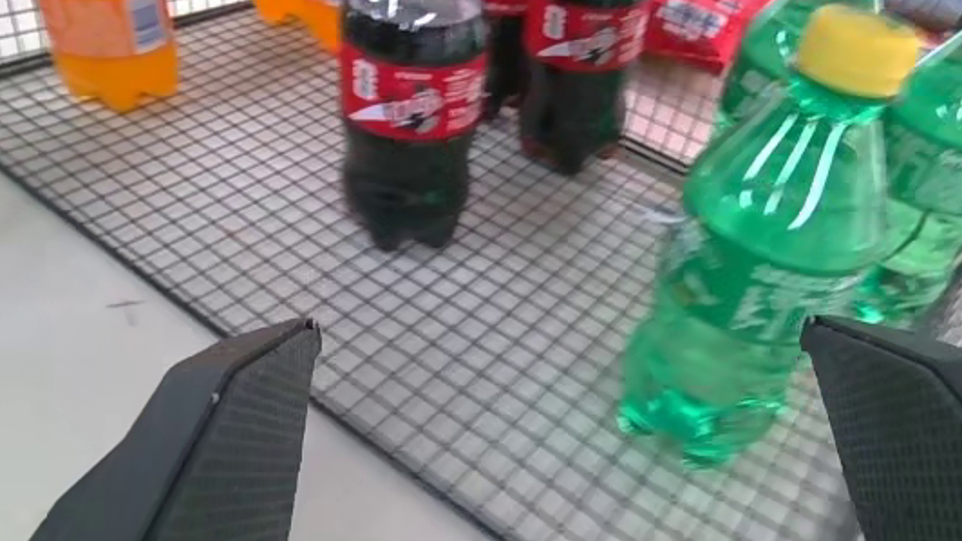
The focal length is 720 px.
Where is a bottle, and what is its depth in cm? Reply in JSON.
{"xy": [776, 243], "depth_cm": 20.1}
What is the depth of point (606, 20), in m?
0.343
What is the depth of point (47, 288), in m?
0.298
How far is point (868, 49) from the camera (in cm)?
18.0
